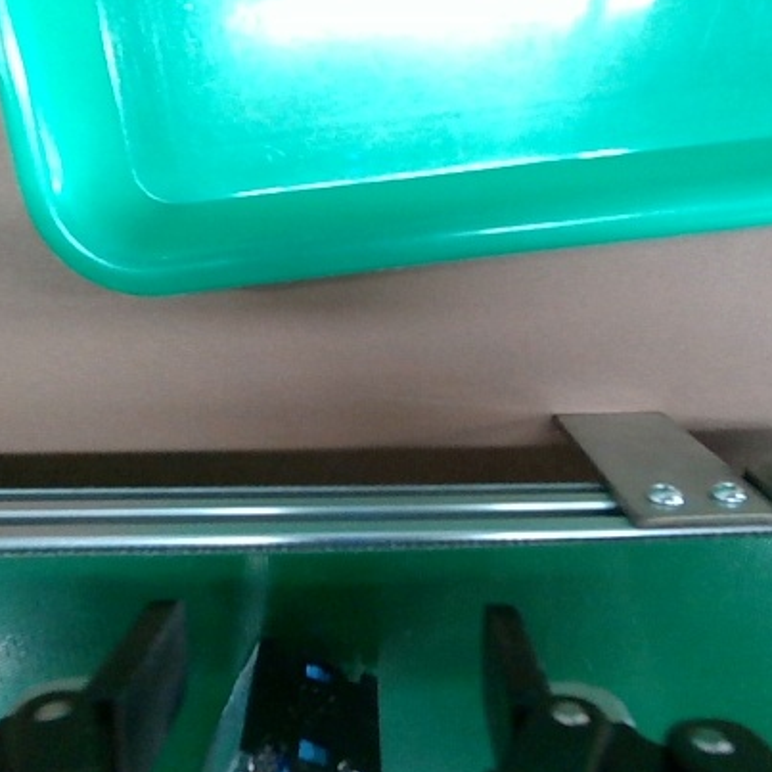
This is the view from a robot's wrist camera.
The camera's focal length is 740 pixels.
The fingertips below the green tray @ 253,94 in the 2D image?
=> yes
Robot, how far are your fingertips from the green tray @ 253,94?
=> 0.141 meters
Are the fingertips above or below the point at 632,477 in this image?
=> below
